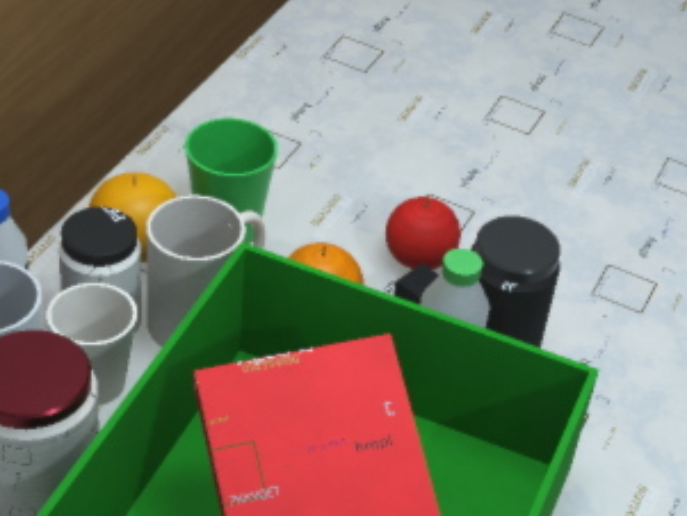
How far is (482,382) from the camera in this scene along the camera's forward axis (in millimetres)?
1196

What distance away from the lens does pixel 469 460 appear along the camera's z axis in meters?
1.222

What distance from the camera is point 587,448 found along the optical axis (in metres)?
1.244

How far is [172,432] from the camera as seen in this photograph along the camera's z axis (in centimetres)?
119.5

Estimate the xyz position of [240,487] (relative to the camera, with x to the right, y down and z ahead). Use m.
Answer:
(-0.071, 0.159, 1.063)

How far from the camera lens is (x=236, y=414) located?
1.088 metres

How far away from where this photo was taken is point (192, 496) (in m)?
1.175

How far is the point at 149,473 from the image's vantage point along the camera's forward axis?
46.31 inches

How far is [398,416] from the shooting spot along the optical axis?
1.097 metres

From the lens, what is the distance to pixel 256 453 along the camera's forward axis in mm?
1076
